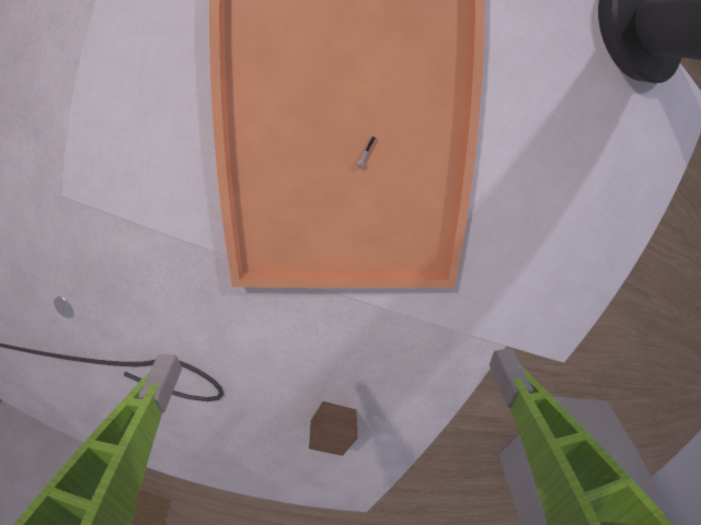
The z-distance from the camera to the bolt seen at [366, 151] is 22 cm.
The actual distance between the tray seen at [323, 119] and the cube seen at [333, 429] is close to 27 cm.
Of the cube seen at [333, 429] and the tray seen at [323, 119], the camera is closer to the tray.
